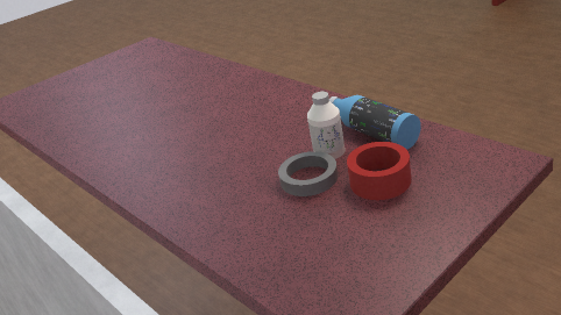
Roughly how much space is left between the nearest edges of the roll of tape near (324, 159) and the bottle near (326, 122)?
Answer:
7 mm
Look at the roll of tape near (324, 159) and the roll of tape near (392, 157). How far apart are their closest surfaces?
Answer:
25 mm
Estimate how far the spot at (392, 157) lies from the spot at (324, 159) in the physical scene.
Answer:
127 mm
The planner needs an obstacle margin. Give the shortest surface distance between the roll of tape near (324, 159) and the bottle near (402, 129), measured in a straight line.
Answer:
96 mm
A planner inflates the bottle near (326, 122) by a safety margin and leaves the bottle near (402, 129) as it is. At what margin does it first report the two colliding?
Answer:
35 mm
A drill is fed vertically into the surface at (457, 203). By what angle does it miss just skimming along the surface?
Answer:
90 deg
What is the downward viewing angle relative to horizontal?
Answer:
32 deg
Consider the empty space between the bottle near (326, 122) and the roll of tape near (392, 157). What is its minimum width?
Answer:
63 mm
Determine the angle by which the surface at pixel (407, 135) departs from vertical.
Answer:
0 deg
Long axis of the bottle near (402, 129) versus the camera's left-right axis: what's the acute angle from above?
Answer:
52 deg
